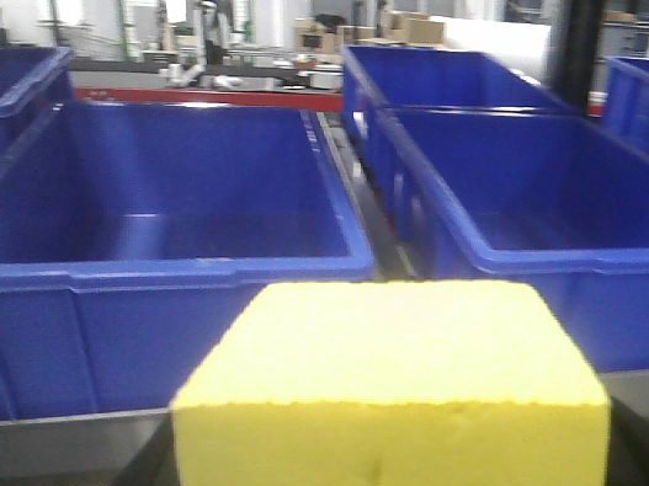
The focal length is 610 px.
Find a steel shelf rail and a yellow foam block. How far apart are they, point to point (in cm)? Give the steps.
Steel shelf rail: at (74, 449), depth ≈ 57.8 cm
Yellow foam block: at (392, 431), depth ≈ 7.5 cm
Offset in the image plane ≈ 33.2 cm
Depth offset = 57.8 − 7.5 = 50.3 cm
Straight-line distance = √(offset in the image plane² + depth offset²) = √(33.2² + 50.3²) = 60.3 cm
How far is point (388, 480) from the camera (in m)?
0.08
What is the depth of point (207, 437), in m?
0.08
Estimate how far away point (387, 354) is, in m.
0.08
